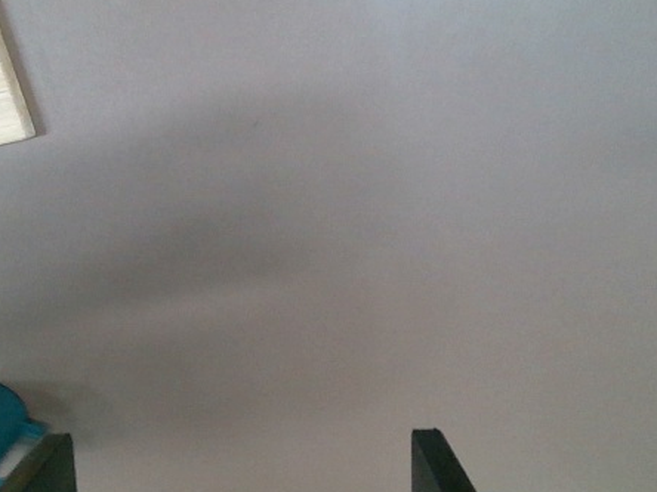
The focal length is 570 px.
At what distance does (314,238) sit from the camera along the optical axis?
0.500 meters

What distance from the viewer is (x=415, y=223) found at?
0.493m

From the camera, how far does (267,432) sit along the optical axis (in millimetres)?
576

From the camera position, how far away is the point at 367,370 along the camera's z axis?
1.794 ft

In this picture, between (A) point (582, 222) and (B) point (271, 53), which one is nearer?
(B) point (271, 53)

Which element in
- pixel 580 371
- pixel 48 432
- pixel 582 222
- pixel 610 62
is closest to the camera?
pixel 610 62

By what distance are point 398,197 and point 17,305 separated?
14.74 inches

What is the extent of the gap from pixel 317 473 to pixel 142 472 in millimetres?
185

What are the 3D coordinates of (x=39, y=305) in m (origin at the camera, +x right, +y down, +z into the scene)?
(-0.278, 0.057, 0.530)

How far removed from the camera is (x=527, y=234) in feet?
1.622

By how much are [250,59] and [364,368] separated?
0.974 feet

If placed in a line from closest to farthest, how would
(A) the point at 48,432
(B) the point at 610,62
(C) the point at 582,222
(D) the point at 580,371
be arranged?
(B) the point at 610,62 < (C) the point at 582,222 < (D) the point at 580,371 < (A) the point at 48,432

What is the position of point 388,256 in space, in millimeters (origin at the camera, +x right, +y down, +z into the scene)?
(51, 9, 504)

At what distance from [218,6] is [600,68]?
0.295 m

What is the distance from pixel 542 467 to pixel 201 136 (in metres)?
0.455

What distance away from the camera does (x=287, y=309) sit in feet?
1.725

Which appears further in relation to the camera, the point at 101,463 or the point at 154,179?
the point at 101,463

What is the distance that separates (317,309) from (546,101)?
25.8cm

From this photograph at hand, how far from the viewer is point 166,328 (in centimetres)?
53.6

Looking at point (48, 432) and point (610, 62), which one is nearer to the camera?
point (610, 62)

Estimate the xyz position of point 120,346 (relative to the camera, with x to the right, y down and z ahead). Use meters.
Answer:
(-0.202, 0.098, 0.544)

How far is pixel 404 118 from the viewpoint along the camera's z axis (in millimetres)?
461

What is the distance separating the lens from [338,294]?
0.519 m
